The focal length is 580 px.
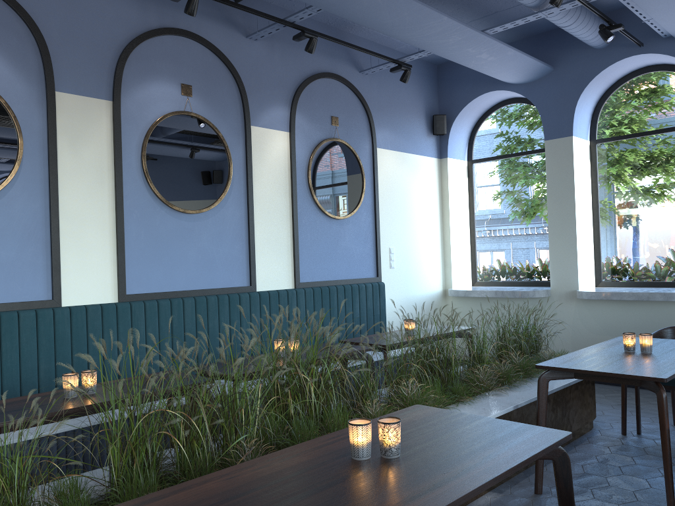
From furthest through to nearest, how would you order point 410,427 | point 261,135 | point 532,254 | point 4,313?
1. point 532,254
2. point 261,135
3. point 4,313
4. point 410,427

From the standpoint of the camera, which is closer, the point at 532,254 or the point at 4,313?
the point at 4,313

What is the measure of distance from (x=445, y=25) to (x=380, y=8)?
0.75 metres

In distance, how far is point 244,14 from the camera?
212 inches

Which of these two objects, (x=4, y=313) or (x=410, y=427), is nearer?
(x=410, y=427)

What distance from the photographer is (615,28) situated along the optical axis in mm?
5205

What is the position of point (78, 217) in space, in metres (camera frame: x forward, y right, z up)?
(4.24, -1.88, 0.26)

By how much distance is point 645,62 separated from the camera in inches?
242

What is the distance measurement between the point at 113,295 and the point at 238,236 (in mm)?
1259

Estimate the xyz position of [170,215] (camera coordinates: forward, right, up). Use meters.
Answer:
(4.76, -1.36, 0.31)

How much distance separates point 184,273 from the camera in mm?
4843

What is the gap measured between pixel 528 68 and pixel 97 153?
450 centimetres

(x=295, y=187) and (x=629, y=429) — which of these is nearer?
(x=629, y=429)

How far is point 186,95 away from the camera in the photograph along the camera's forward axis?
4.90m

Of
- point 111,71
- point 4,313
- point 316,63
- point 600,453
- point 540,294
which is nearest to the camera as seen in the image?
point 4,313

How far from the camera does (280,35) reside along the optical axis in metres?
5.68

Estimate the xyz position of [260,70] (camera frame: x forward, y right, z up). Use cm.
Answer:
(549, -73, 172)

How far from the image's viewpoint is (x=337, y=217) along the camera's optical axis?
6.13m

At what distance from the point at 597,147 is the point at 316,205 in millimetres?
3348

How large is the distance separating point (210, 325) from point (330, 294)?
1450mm

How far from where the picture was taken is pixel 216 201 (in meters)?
5.06

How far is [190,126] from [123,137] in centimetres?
61

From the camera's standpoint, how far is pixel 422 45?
5.49 meters
